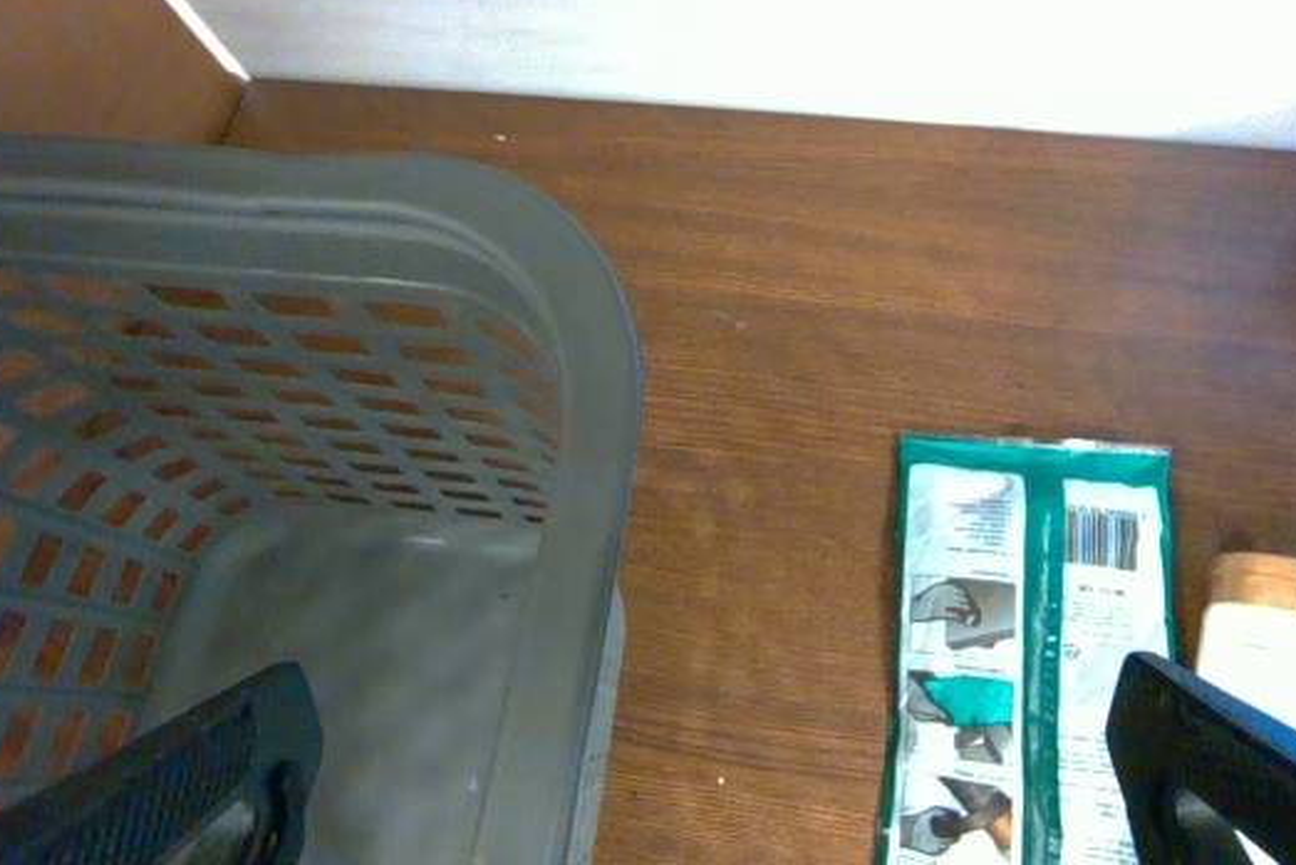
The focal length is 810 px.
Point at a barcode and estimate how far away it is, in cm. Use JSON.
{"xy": [1103, 529], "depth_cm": 41.7}
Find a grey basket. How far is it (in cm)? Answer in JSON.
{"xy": [283, 358], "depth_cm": 27.3}
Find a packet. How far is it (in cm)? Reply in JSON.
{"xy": [1039, 541], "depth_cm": 41.9}
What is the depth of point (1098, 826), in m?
0.37
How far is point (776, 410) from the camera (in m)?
0.48
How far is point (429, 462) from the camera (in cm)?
35.1
